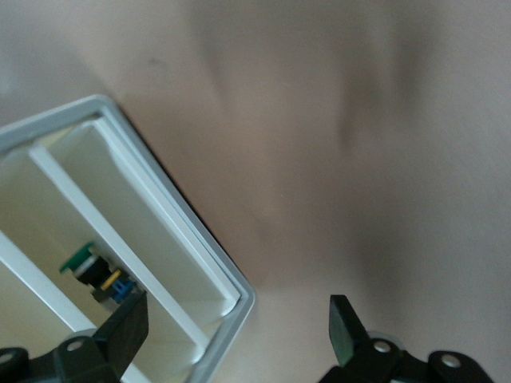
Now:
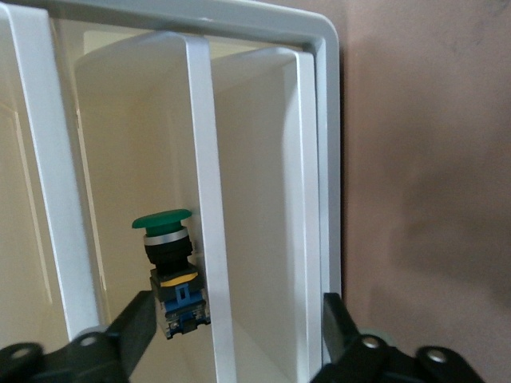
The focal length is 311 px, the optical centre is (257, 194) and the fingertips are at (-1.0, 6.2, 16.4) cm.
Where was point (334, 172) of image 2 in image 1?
[156, 169]
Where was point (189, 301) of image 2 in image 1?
[126, 288]
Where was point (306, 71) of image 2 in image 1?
[105, 127]
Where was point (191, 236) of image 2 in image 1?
[102, 255]
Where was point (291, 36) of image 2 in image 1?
[84, 114]
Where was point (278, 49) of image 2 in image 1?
[81, 125]
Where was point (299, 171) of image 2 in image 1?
[136, 177]
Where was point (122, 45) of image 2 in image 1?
out of view
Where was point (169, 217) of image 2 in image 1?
[79, 253]
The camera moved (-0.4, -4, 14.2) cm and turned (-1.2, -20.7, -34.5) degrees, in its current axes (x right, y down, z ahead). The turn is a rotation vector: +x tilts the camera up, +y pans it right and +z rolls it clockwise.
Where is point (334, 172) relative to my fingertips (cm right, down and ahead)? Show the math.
In image 1: (156, 169)
Lens distortion: small
Corrected for the turn = (156, 169) rotated by (1.2, 20.7, 34.5) degrees = (298, 145)
Parallax in x = 298 - 334 = -36 px
Pixels from centre = 298 - 257 = 41 px
Depth = (focal length · move right - pixels from centre · move ahead) / parallax = (311 · (-0.4) - 41 · 14.2) / (-36) = (-124.4 - 582.2) / (-36) = -706.6 / (-36) = 19.6 cm
Right of the camera = (x - centre x) · depth / focal length = (334 - 257) · 19.6 / 311 = 4.9 cm
Down from the camera = (y - centre y) · depth / focal length = (172 - 194) · 19.6 / 311 = -1.4 cm
Offset = (right, down, depth) - fingertips = (4.9, -1.4, 19.6) - (-1.0, 6.2, 16.4) = (5.9, -7.6, 3.2) cm
Would closing now pinch that exact spot? no
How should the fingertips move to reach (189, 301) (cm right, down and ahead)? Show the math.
In image 1: (126, 288)
Lens distortion: small
Corrected for the turn = (126, 288) rotated by (1.2, 20.7, 34.5) degrees = (215, 222)
Parallax in y = 222 - 301 = -79 px
Pixels from centre = 222 - 194 = 28 px
Depth = (focal length · move down - pixels from centre · move ahead) / parallax = (311 · (-4) - 28 · 14.2) / (-79) = (-1244 - 397.6) / (-79) = -1641.6 / (-79) = 20.8 cm
Right of the camera = (x - centre x) · depth / focal length = (189 - 257) · 20.8 / 311 = -4.5 cm
Down from the camera = (y - centre y) · depth / focal length = (301 - 194) · 20.8 / 311 = 7.2 cm
Offset = (right, down, depth) - fingertips = (-4.5, 7.2, 20.8) - (-1.0, 6.2, 16.4) = (-3.5, 1.0, 4.4) cm
Would closing now pinch that exact spot? no
